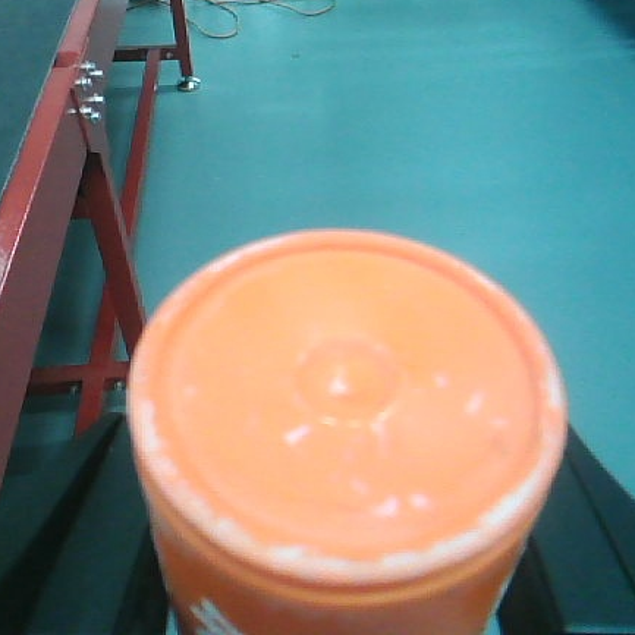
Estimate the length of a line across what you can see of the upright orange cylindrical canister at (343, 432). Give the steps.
True size ≈ 4.8 cm
Endpoints: (131, 432), (565, 432)
Apparent size = 565 - 131 = 434 px
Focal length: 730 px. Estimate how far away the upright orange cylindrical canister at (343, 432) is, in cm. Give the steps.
Distance from the camera = focal length × true size / apparent size = 730 × 4.8 / 434 = 8.1 cm
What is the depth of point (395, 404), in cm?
8.4
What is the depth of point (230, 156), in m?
2.188
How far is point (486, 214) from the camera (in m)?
1.922
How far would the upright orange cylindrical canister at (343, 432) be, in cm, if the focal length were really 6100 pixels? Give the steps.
Distance from the camera = focal length × true size / apparent size = 6100 × 4.8 / 434 = 67.5 cm
